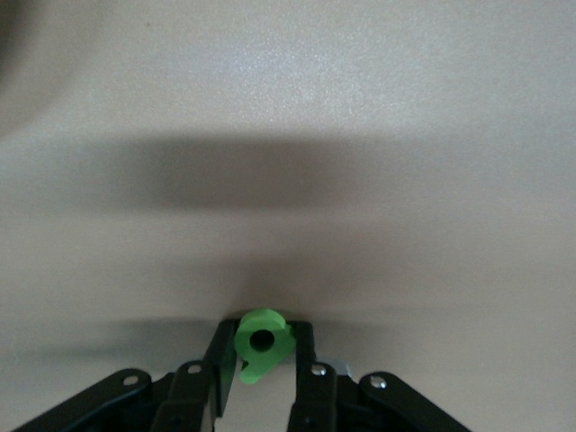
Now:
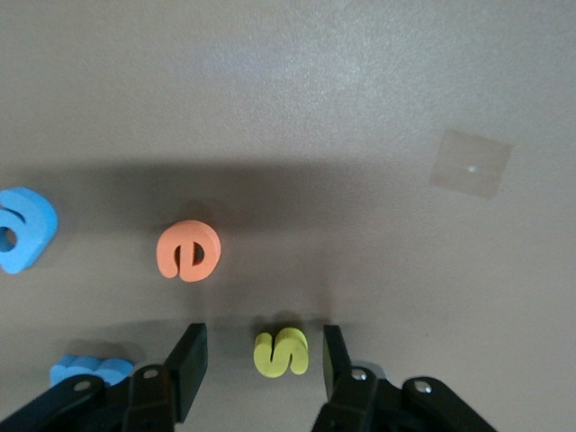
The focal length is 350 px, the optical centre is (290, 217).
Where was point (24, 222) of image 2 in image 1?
out of view
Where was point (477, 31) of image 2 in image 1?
[180, 301]
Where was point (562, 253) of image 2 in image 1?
out of view
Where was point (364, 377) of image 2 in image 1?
on the gripper
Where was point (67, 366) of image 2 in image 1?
out of view
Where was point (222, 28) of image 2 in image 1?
out of view
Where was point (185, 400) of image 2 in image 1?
on the gripper
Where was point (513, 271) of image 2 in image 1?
out of view
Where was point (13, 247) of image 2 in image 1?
out of view
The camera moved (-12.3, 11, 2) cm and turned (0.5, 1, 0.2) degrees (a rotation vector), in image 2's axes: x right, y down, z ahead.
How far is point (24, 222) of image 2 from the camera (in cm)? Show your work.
In image 1: out of view, so can't triangulate
Depth by eye ≈ 14.3 cm
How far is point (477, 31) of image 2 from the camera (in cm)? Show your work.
In image 1: (180, 301)
Lens distortion: small
Corrected for the turn = (180, 301) rotated by (-0.5, -1, -0.2) degrees = (173, 305)
Shift in x = 173 − 477 = -304 px
Pixels from centre = 173 − 290 = -117 px
Depth = (focal length × move right − pixels from centre × move ahead) / shift = (350 × (-12.3) − (-117) × 2) / (-304) = (-4305 − (-234)) / (-304) = -4071 / (-304) = 13.4 cm
